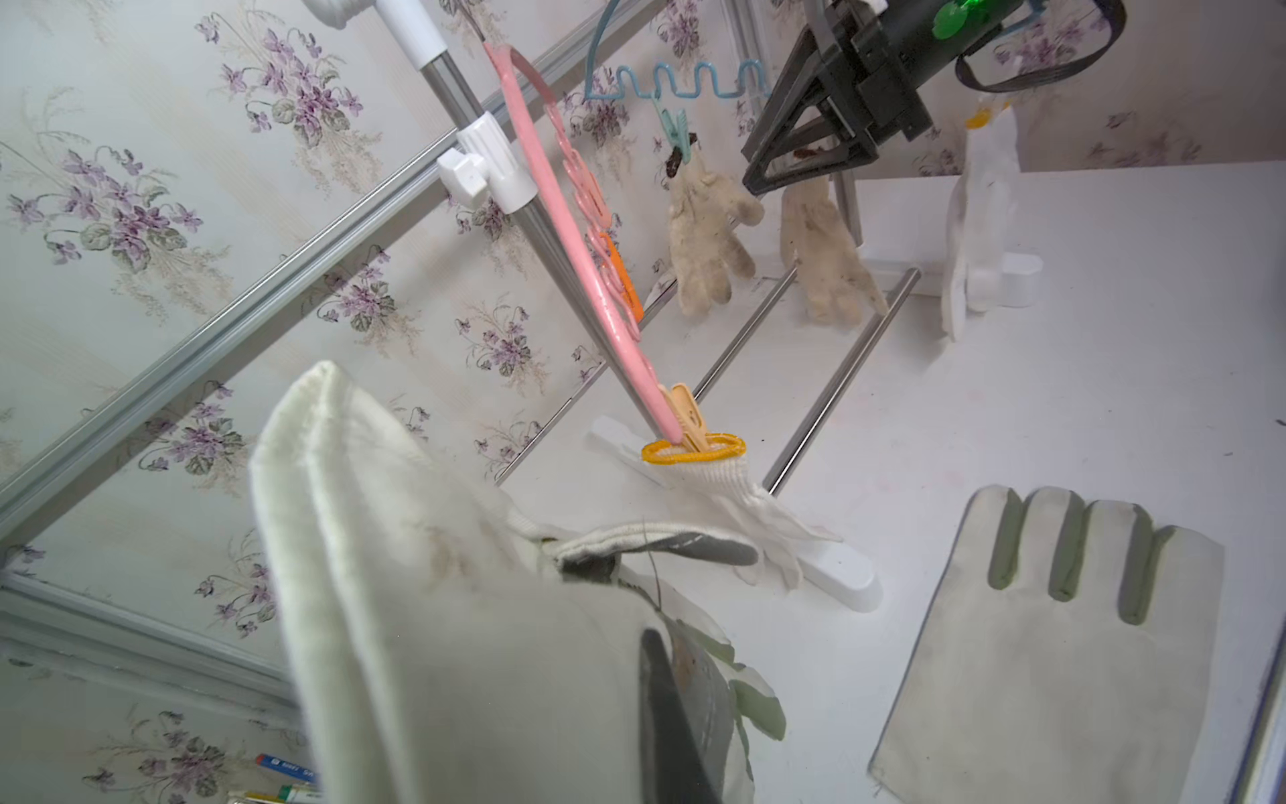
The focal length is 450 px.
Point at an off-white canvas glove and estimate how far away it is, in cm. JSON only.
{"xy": [1051, 699], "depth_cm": 29.2}
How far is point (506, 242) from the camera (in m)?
0.690
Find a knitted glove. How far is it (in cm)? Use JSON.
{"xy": [819, 246], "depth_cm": 50.4}
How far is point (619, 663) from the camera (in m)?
0.081
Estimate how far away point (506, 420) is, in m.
0.753
